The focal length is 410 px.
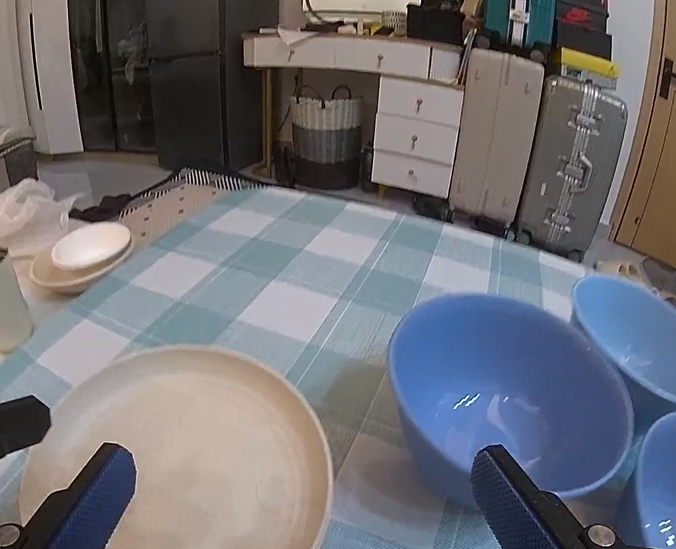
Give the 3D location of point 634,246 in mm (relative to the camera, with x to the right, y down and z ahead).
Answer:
(1837, -248, 2040)

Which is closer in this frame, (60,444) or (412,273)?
(60,444)

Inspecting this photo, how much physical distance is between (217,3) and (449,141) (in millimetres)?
1371

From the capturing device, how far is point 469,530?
23.4cm

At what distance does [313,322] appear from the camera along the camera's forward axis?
1.369 ft

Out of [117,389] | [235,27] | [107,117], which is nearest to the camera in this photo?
[117,389]

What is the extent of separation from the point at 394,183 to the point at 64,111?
2664mm

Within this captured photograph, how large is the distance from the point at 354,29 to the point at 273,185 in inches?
36.59

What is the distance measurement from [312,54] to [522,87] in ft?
3.164

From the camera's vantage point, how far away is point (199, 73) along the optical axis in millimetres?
1980

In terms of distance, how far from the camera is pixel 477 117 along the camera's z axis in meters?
1.626

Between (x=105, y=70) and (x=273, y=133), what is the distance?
4.612 ft

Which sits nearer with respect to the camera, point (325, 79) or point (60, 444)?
point (60, 444)

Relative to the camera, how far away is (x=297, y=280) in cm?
48.4

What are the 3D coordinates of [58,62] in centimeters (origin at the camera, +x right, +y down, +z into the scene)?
(-210.8, -179.0, 234.3)

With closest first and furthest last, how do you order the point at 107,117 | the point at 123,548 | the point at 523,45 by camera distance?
the point at 123,548 → the point at 523,45 → the point at 107,117

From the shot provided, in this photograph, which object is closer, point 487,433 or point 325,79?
point 487,433

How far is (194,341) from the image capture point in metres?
0.380

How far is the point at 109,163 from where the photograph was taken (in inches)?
97.06

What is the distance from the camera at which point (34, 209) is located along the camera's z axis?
66.4 cm

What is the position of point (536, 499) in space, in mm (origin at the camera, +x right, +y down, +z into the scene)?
(45, 47, 71)

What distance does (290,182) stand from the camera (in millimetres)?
2146

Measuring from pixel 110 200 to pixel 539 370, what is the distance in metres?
2.046
